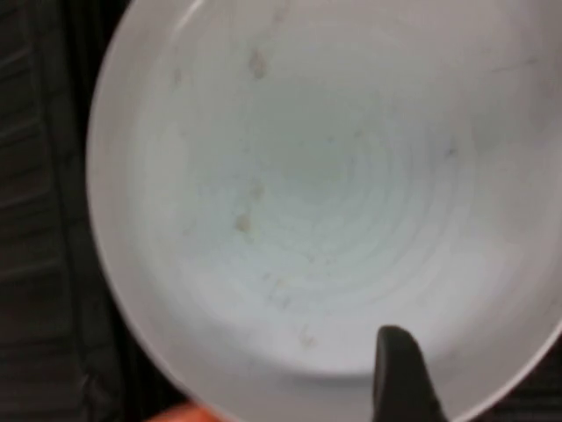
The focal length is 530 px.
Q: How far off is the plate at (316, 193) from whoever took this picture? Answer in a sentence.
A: The z-distance from the camera to the plate at (316, 193) is 8.7 in.
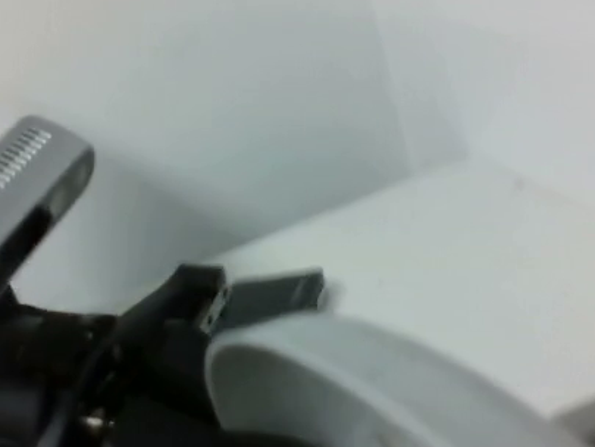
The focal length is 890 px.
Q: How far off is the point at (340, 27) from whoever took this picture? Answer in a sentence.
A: The z-distance from the camera to the point at (340, 27) is 49.0 in.
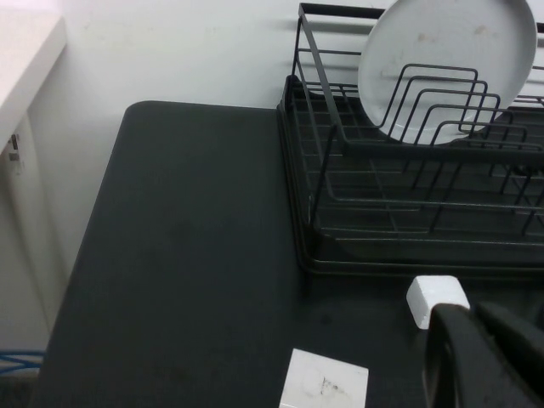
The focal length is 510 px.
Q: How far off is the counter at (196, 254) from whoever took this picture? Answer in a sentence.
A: The z-distance from the camera to the counter at (196, 254) is 18.5 in.
